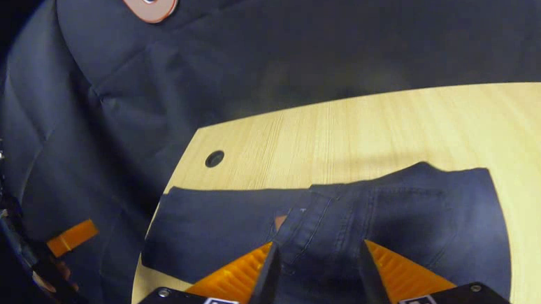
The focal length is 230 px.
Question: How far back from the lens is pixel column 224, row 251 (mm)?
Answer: 332 mm

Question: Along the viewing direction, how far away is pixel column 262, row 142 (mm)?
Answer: 536 mm

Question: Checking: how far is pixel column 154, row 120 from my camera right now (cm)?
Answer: 77.3 cm

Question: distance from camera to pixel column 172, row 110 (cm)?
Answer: 70.9 cm

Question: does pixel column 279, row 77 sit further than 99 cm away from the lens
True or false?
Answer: false

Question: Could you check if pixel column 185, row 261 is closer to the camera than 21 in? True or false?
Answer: true

